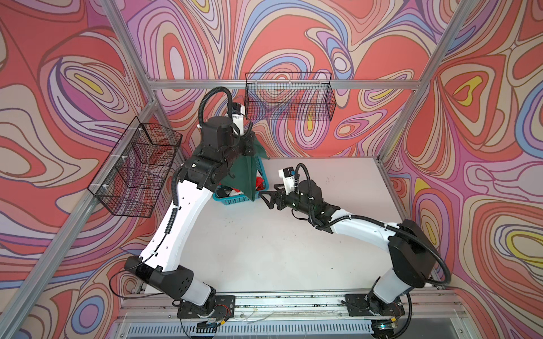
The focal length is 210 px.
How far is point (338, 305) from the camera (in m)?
0.760
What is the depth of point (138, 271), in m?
0.427
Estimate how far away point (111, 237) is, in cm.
71.5
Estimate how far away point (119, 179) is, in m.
0.717
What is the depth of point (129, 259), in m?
0.403
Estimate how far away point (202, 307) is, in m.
0.623
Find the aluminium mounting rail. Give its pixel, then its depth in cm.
(317, 317), 72.9 cm
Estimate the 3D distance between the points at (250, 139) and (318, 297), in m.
0.632
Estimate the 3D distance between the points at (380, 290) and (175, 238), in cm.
59.7
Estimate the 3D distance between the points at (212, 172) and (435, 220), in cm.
92.0
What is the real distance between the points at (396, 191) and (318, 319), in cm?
79.5
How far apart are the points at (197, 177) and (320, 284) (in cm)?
64.6
